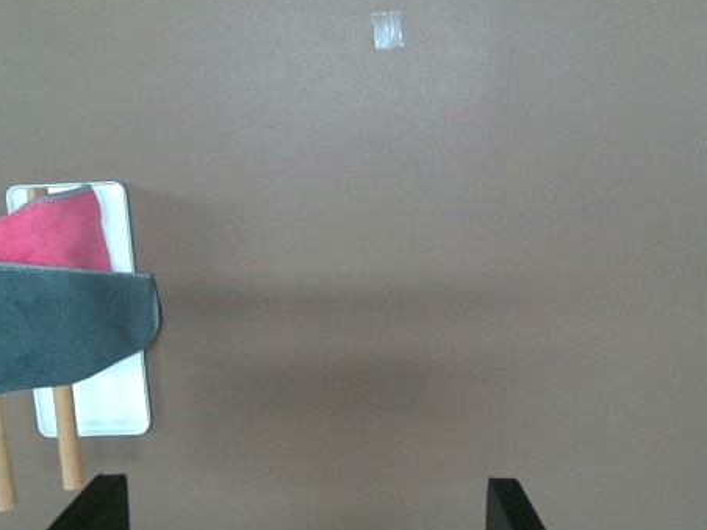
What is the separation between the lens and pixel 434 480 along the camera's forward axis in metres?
0.588

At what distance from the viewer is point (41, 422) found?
575 mm

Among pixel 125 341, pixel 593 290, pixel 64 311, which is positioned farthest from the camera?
pixel 593 290

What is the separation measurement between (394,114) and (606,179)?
0.643 ft

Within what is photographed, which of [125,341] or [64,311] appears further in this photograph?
[125,341]

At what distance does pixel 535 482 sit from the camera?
0.588 meters

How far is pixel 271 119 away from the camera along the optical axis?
1.734 feet

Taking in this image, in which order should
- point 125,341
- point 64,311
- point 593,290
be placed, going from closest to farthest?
1. point 64,311
2. point 125,341
3. point 593,290

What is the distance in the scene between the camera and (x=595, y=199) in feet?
1.772

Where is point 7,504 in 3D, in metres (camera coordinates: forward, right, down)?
(0.449, -0.259, 0.179)

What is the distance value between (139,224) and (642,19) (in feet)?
1.551

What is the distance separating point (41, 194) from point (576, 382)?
485mm

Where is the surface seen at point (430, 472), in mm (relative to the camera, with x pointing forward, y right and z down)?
(587, 75, 201)

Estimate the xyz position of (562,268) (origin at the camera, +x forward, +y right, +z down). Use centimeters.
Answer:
(55.1, 19.0, 0.3)

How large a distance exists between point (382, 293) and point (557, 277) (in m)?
0.160

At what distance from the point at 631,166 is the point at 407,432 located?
1.041 feet

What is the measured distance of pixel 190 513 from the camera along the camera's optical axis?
23.45 inches

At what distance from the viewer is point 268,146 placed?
533mm

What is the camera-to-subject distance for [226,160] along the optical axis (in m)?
0.535

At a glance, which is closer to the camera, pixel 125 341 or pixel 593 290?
pixel 125 341

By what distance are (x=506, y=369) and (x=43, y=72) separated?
0.493 meters

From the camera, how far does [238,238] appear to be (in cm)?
54.7

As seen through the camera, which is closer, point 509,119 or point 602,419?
point 509,119
